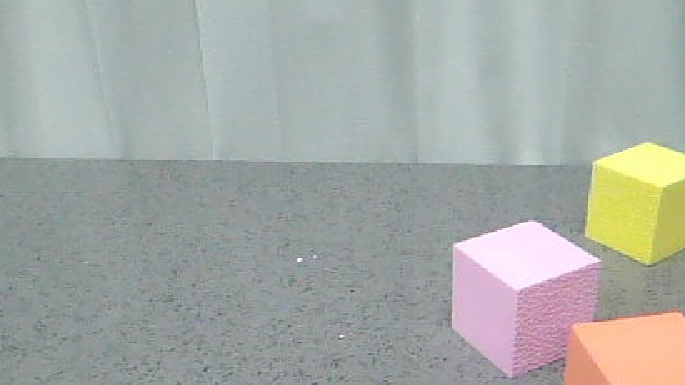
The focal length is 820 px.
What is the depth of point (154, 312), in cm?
52.6
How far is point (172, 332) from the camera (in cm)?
50.7
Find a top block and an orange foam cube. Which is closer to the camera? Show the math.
Top block: pixel (649, 194), depth ≈ 55.1 cm
Orange foam cube: pixel (634, 369), depth ≈ 37.0 cm
Comparison: 37.0 < 55.1
Answer: orange foam cube
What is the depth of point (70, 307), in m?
0.532
